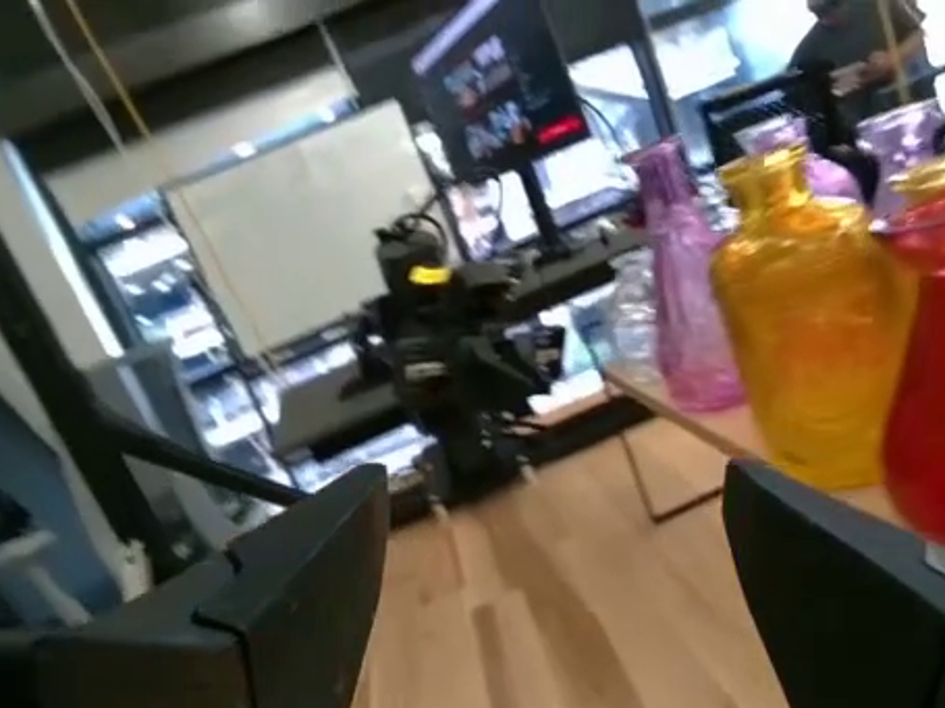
Q1. right or left: where does the amber vase at (802,268) have to go to get to the monitor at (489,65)?
A1. Left.

Q2. If the robot picked up the amber vase at (802,268) and set it down at the tall pink-purple vase at (696,362), would the object move farther from the camera or closer to the camera?
A2. Farther.

Q3. Toward the monitor, does the amber vase at (802,268) need to move up or down in the image?
A3. Up.

Q4. If you use the monitor as a reference, is the tall pink-purple vase at (696,362) on the left or the right in the photo?
A4. Right.

Q5. is the monitor farther from the camera than the tall pink-purple vase at (696,362) or closer? one word please
A5. Farther.

